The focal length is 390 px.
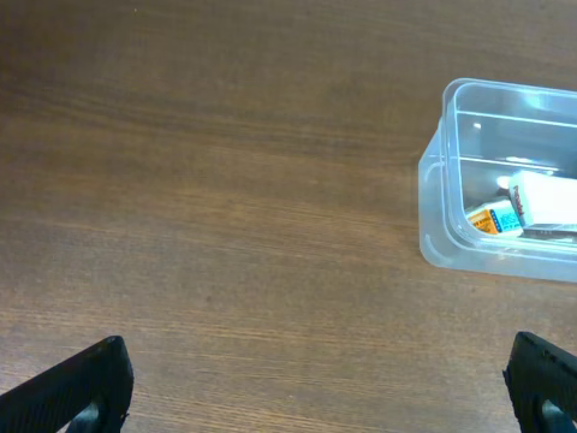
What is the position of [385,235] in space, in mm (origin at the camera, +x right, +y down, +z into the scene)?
(87, 17, 344)

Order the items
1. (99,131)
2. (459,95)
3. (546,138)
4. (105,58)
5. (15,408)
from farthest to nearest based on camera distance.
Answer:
1. (105,58)
2. (99,131)
3. (546,138)
4. (459,95)
5. (15,408)

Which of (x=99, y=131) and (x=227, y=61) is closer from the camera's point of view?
(x=99, y=131)

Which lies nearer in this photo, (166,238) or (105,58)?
(166,238)

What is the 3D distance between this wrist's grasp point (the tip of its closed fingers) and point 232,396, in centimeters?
22.7

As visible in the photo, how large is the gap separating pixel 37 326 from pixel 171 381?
4.33 inches

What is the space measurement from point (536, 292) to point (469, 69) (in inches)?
10.01

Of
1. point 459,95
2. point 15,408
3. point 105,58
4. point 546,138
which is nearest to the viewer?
point 15,408

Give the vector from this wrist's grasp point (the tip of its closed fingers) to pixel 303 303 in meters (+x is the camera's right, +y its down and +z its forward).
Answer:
(0.005, 0.037, 0.225)

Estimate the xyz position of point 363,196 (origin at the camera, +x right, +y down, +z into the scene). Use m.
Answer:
(0.070, -0.018, 0.358)

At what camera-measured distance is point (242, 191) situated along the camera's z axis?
35.5 cm

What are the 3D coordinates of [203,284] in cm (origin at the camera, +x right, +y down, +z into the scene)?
(-6.8, 5.5, 32.3)

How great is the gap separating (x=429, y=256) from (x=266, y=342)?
158mm

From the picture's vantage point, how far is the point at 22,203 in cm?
34.6

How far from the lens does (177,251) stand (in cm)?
33.3

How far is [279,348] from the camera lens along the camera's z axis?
0.307m

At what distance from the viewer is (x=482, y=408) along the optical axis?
0.294 m

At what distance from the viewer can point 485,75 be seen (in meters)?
0.421

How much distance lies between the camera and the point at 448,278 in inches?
13.06

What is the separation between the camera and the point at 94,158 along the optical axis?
364 mm

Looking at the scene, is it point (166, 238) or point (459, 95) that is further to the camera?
point (166, 238)

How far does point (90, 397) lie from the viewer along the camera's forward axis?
0.272 feet

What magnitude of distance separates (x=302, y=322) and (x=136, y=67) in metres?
0.299

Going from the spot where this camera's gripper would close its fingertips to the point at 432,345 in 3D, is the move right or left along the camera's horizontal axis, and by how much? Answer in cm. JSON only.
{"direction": "right", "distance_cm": 11.0}

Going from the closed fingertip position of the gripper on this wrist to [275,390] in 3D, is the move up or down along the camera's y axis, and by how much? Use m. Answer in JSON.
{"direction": "down", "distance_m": 0.097}

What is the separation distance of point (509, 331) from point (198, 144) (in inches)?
12.67

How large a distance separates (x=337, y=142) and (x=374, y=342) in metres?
0.188
